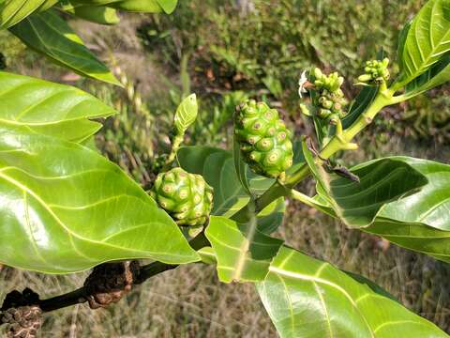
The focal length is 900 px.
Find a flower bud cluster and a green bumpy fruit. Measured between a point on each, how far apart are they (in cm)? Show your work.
Flower bud cluster: at (329, 95), depth ≈ 67.1 cm
Green bumpy fruit: at (262, 139), depth ≈ 66.0 cm
Difference in the image plane ≈ 6.0 cm
Depth difference = 67.1 - 66.0 = 1.1 cm
Distance = sqrt(difference in the image plane^2 + depth difference^2) = sqrt(6.0^2 + 1.1^2) = 6.1 cm
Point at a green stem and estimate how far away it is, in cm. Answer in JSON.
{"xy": [325, 153], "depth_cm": 65.2}
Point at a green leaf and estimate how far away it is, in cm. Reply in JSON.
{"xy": [367, 190], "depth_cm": 64.8}
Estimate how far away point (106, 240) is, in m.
0.63
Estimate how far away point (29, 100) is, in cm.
72.0
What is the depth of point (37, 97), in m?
0.73
